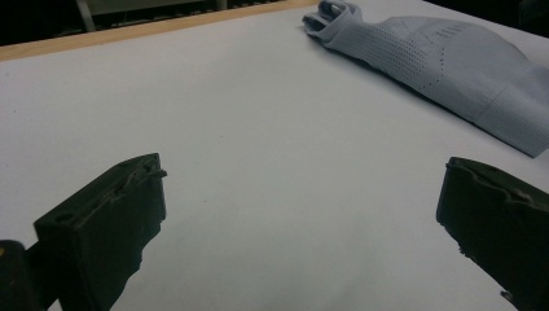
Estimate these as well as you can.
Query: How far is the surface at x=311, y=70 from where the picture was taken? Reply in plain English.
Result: The camera sees the surface at x=311, y=70 at a depth of 0.323 m.
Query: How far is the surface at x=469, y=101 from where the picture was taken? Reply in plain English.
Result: The camera sees the surface at x=469, y=101 at a depth of 0.260 m.
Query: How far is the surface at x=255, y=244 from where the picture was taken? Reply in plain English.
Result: The camera sees the surface at x=255, y=244 at a depth of 0.163 m.
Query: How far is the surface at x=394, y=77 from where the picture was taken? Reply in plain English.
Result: The camera sees the surface at x=394, y=77 at a depth of 0.307 m.
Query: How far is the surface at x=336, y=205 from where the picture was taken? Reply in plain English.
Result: The camera sees the surface at x=336, y=205 at a depth of 0.187 m.
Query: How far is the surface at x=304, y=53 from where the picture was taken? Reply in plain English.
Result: The camera sees the surface at x=304, y=53 at a depth of 0.354 m.
